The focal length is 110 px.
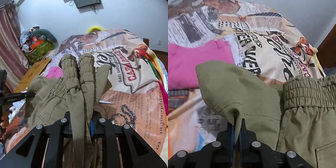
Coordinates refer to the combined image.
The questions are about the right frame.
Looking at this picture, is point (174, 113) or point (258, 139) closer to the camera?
point (258, 139)

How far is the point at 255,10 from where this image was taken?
536 mm

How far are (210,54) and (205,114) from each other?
0.595ft

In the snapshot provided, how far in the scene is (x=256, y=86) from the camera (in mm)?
154

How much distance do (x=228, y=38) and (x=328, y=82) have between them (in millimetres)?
335

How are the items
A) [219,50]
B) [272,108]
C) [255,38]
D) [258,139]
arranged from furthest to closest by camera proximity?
[255,38], [219,50], [272,108], [258,139]

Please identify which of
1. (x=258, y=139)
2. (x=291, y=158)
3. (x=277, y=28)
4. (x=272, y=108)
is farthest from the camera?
(x=277, y=28)

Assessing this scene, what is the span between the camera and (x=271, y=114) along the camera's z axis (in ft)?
0.47

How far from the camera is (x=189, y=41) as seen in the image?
0.35 metres

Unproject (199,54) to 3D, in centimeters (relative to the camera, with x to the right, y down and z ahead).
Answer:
(-15.9, -9.6, 31.1)

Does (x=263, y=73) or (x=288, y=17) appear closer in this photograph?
(x=263, y=73)

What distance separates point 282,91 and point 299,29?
2004mm

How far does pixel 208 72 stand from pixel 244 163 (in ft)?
0.32

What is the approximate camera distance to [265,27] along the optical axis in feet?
1.69

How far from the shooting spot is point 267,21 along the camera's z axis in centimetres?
52.1

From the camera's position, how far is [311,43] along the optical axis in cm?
209.7

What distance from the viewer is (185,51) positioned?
30.1 cm

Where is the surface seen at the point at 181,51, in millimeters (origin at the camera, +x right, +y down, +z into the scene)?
(-219, -110, 296)

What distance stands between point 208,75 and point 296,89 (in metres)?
0.13

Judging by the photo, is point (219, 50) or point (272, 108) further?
point (219, 50)

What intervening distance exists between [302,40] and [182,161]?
60.5cm

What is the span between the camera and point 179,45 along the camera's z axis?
32.0cm

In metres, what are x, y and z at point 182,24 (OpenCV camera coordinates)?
(-0.273, -0.257, 0.353)
